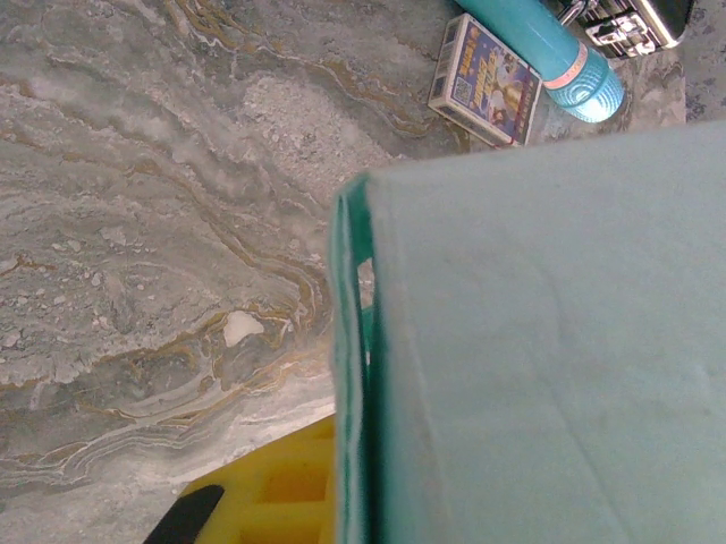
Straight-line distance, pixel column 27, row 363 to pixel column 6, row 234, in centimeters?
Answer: approximately 5.4 centimeters
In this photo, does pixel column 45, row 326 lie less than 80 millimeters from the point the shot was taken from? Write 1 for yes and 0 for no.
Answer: 0
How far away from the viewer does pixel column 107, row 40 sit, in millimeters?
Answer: approximately 187 millimeters
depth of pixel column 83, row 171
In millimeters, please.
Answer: approximately 187 millimeters
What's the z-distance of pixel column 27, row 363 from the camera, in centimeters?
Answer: approximately 18.4 centimeters
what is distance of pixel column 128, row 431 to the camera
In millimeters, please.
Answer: approximately 210 millimeters
